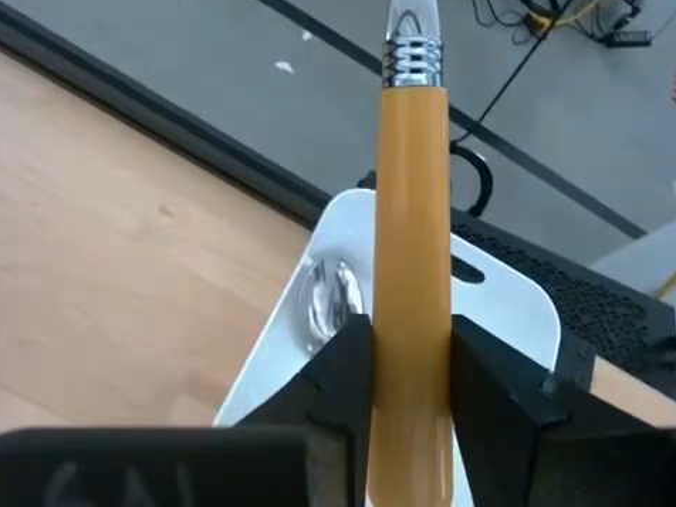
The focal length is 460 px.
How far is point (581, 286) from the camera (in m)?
0.76
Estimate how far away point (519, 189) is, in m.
1.68
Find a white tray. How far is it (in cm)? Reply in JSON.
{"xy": [506, 303], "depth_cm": 26.4}
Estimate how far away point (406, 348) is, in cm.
9.0
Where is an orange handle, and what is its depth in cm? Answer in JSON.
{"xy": [411, 469], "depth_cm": 8.8}
